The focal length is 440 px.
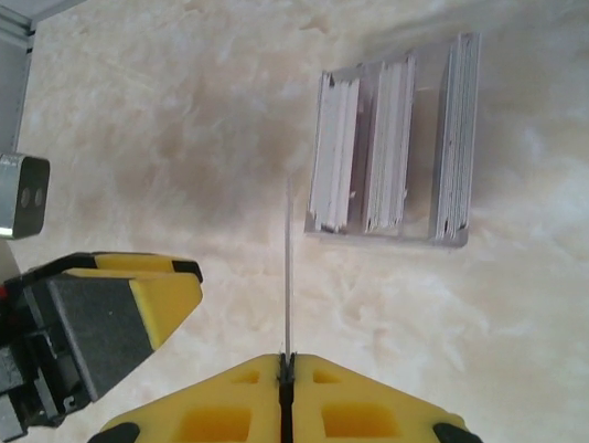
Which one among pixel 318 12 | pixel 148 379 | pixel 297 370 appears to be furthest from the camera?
pixel 148 379

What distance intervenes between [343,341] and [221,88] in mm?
243

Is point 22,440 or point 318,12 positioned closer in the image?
point 318,12

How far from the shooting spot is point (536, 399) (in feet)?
0.752

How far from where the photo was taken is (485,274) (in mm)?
249

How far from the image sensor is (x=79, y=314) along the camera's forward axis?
192 millimetres

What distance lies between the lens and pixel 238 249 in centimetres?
35.6

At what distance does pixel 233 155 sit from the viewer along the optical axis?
14.63 inches

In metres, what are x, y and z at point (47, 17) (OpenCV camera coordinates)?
(-0.364, -0.302, 0.621)

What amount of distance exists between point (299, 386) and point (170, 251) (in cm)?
34.9

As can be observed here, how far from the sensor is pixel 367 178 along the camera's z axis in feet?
0.752

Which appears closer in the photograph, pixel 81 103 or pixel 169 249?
pixel 169 249

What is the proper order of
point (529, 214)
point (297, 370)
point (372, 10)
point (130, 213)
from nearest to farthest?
point (297, 370)
point (529, 214)
point (372, 10)
point (130, 213)

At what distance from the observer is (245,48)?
1.237 feet

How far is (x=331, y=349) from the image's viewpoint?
299 mm

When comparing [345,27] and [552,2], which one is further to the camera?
[345,27]

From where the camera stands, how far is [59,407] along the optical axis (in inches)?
7.77

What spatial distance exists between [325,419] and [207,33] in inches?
16.06

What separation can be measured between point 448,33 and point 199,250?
0.841 feet

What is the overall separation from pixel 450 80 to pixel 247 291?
0.217 m

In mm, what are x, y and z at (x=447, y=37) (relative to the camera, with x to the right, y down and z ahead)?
(98, -118, 276)

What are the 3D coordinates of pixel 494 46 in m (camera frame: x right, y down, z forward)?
(0.120, -0.105, 0.259)

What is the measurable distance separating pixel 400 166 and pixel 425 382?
0.134 metres
